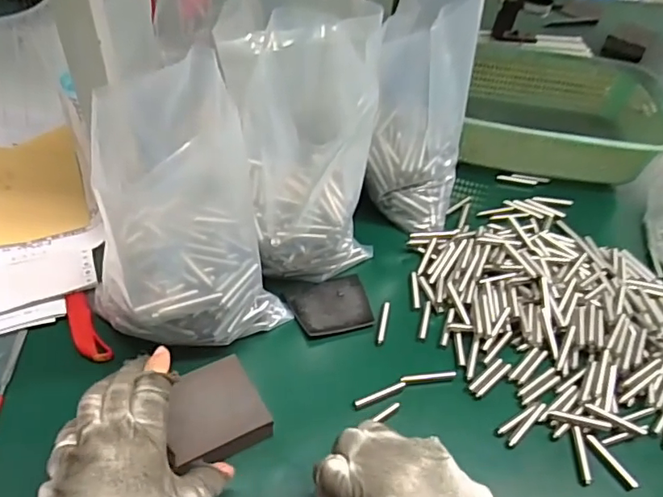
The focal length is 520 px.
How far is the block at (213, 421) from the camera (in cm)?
39.6
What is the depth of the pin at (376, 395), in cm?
43.5
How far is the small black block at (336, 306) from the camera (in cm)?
49.3
